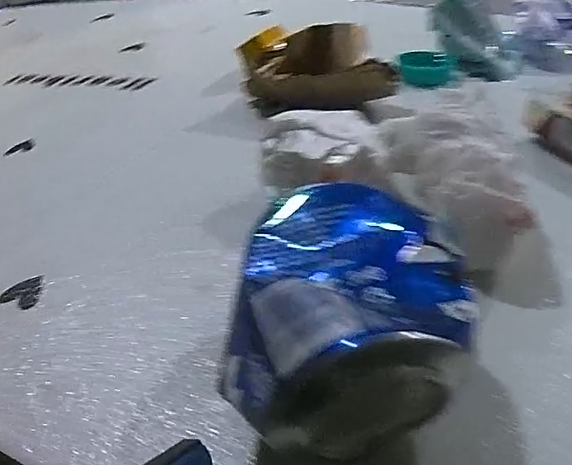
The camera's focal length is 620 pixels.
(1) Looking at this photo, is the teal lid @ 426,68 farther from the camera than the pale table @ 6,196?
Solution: yep
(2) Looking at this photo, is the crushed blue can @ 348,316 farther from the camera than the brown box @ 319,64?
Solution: nope
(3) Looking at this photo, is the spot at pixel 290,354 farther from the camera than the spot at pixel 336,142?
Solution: nope
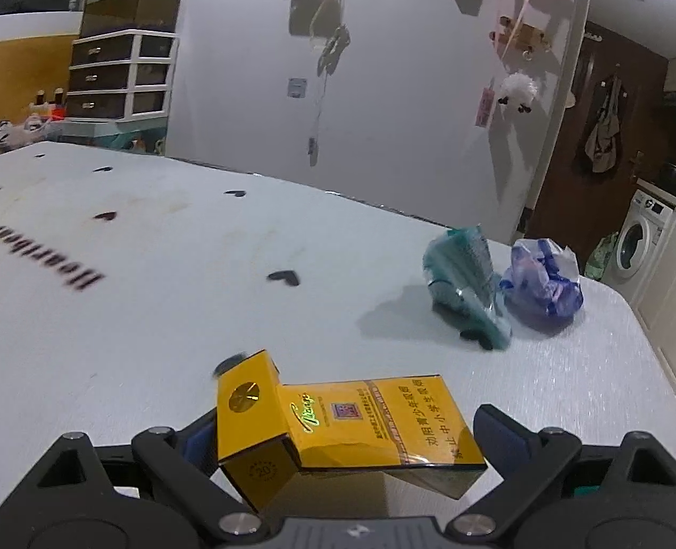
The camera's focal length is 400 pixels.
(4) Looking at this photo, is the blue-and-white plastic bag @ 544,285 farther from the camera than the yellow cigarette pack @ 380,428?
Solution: yep
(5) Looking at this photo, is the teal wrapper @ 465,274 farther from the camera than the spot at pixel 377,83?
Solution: nope
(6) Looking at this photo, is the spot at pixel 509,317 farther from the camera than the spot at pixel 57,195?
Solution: nope
